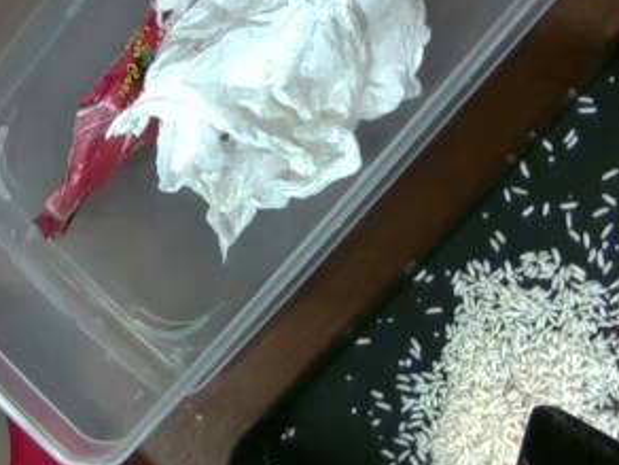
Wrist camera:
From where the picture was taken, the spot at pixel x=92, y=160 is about 314 mm away.
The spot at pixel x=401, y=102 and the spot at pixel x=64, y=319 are 191 mm apart.
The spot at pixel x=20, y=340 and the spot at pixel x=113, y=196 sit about 90 mm from each other.
